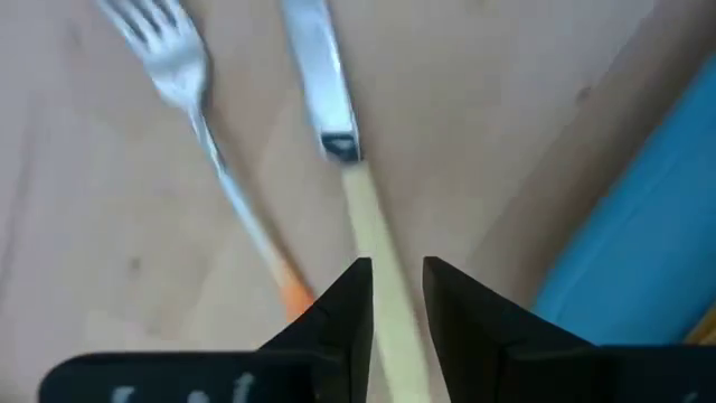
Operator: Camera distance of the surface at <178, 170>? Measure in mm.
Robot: roughly 157mm
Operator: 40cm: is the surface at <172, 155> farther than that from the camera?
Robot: no
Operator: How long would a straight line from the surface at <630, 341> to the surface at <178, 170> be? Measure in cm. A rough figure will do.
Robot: roughly 21cm
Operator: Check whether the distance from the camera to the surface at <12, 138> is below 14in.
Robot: yes
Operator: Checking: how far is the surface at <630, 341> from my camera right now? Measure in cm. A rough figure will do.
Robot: roughly 15cm
